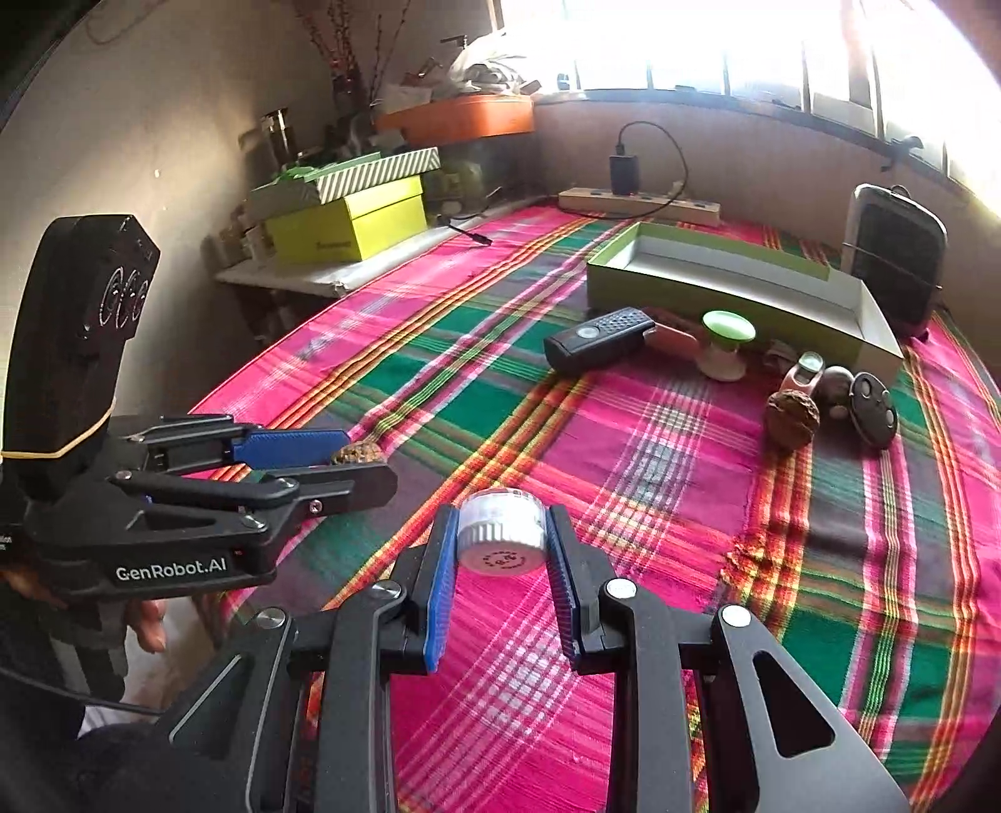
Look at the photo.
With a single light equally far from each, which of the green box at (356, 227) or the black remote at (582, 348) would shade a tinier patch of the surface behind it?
the black remote
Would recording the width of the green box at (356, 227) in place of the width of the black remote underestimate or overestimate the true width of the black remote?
overestimate
